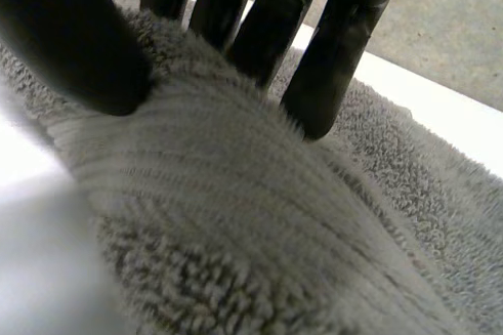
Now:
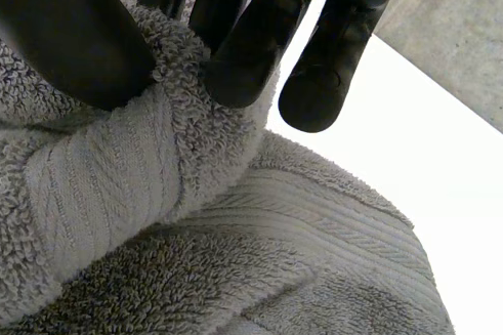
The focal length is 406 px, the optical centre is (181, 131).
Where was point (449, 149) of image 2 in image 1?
out of view
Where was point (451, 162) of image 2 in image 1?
out of view
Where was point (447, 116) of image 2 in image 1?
out of view
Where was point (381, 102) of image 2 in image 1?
out of view
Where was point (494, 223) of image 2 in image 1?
out of view
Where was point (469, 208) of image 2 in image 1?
out of view
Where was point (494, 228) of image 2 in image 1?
out of view
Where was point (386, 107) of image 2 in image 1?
out of view
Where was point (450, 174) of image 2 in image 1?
out of view
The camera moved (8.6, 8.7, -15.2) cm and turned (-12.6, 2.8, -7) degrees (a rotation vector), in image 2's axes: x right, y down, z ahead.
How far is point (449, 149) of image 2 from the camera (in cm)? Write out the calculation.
Match in image 1: out of view, so can't triangulate
Depth ~ 49.5 cm
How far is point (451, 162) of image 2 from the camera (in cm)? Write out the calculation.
Match in image 1: out of view, so can't triangulate
Depth ~ 48.0 cm
